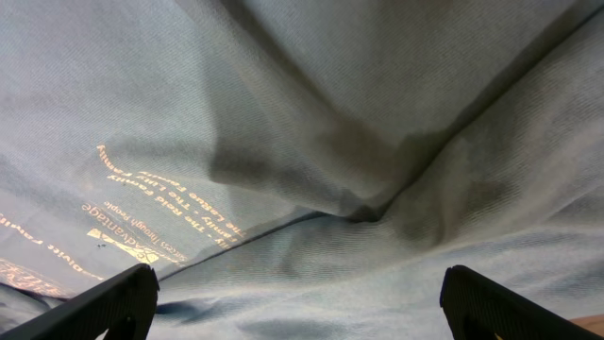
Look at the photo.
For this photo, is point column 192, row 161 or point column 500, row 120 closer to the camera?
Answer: Point column 500, row 120
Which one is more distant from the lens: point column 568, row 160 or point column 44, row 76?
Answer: Point column 44, row 76
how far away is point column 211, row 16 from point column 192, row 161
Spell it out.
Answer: Sixty-two millimetres
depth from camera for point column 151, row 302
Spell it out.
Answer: Ninety-two millimetres
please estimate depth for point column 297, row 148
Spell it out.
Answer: One hundred nineteen millimetres
